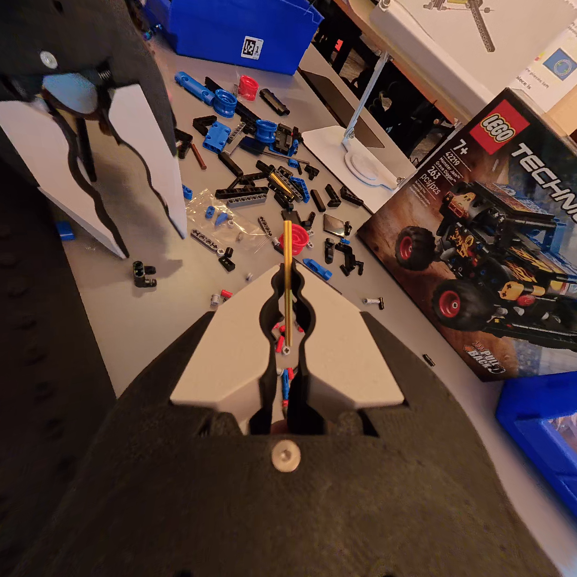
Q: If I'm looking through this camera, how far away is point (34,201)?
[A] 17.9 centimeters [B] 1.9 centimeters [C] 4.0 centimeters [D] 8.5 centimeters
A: [A]
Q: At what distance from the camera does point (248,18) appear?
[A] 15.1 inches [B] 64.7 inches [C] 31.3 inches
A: [A]
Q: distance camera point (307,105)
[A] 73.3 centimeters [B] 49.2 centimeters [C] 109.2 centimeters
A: [B]
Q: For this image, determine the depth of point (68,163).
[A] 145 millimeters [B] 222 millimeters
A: [A]
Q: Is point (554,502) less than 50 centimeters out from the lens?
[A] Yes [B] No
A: [A]
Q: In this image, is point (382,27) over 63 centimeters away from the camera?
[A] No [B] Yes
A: [A]
